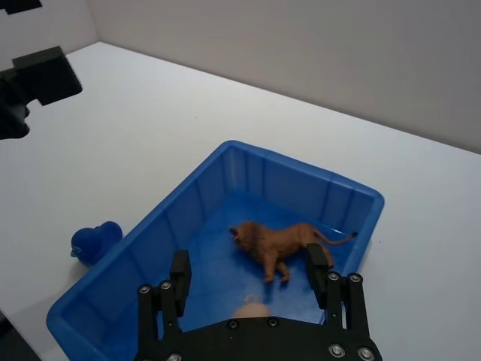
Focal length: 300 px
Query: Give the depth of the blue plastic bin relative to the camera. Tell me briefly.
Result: The blue plastic bin sits about 244 mm away.
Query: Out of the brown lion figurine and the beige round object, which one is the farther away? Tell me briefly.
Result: The brown lion figurine, it's more distant.
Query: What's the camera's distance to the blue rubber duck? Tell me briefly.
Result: Around 292 mm.
